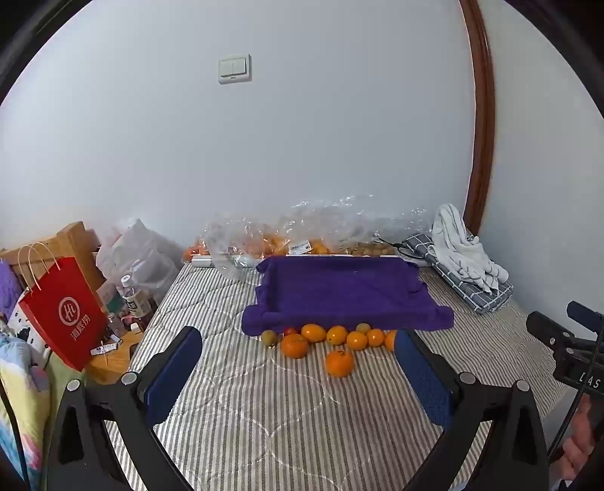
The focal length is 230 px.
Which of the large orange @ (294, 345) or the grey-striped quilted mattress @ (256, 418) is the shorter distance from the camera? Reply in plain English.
The nearer to the camera, of the large orange @ (294, 345) and the grey-striped quilted mattress @ (256, 418), is the grey-striped quilted mattress.
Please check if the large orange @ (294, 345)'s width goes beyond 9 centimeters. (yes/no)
No
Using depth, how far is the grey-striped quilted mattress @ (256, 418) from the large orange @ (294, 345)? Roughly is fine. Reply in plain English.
The distance of the grey-striped quilted mattress @ (256, 418) from the large orange @ (294, 345) is about 13 centimeters.
